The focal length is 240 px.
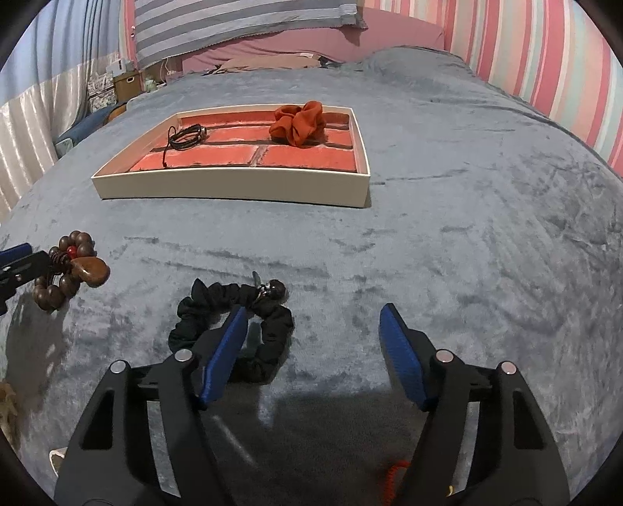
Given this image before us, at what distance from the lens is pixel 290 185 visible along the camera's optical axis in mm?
201

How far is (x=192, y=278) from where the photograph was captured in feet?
0.490

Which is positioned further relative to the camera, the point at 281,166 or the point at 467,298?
the point at 281,166

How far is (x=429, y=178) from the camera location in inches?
9.95

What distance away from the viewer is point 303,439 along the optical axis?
90 mm

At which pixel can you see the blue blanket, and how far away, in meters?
(467,253), 0.170 meters

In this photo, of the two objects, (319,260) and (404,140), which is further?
(404,140)

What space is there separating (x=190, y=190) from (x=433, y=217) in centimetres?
23.2

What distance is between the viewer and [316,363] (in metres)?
0.118

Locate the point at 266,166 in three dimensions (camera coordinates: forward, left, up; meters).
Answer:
(0.260, 0.051, 0.093)

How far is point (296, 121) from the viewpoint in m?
0.277

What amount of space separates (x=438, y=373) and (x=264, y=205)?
0.183 metres

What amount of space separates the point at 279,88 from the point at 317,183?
0.623 meters

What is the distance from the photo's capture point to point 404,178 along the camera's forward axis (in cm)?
25.3

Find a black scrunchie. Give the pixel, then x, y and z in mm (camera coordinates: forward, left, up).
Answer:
(276, 327), at (122, 18, -43)

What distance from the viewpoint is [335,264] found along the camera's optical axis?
16.7cm

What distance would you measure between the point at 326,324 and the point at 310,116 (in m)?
0.256

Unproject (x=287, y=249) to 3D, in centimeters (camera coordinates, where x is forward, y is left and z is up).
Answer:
(17.4, 1.7, -0.1)

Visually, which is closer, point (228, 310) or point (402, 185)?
point (228, 310)
